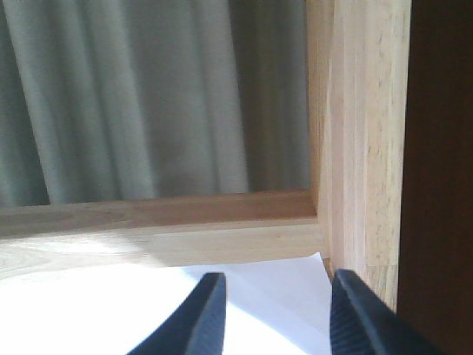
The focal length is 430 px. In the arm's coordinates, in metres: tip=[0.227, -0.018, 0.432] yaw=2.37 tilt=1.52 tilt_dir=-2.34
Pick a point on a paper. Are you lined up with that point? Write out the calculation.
Paper: pixel (68, 325)
Where the gripper would land if lowered straight down: below the image
Error right in the image ≈ -0.140 m
Error up in the image ≈ 0.132 m
Image right, in the arm's axes = (cos(yaw), sin(yaw)) = (cos(2.37), sin(2.37)) = (-0.717, 0.697)
Image up, in the arm's axes = (-sin(yaw), cos(yaw)) = (-0.697, -0.717)
Move = error right * image right + error up * image up = -0.140 * (-0.717, 0.697) + 0.132 * (-0.697, -0.717) = (0.008, -0.192) m
Target = tip + move = (0.227, -0.018) + (0.008, -0.192) = (0.235, -0.210) m
Length of the move = sqrt(0.008^2 + (-0.192)^2) = 0.192 m
Lined up (within 0.02 m)? 0.192 >= 0.02, so no
